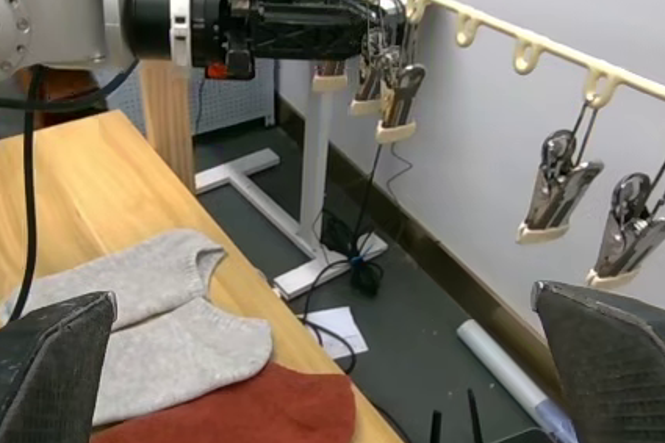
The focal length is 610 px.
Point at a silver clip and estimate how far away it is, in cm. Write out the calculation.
Location: (634, 232)
Endpoints: (612, 194), (660, 241)
Span in the image = sqrt((660 - 612)^2 + (241 - 194)^2) = 67 px
Physical span: about 2.4 cm
Distance = focal length * physical span / span in the image = 610 * 2.4 / 67 = 21.9 cm
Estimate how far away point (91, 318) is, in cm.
9.4
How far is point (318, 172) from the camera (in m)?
1.319
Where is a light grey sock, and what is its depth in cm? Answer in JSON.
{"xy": [165, 362], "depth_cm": 42.5}
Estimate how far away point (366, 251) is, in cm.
146.0
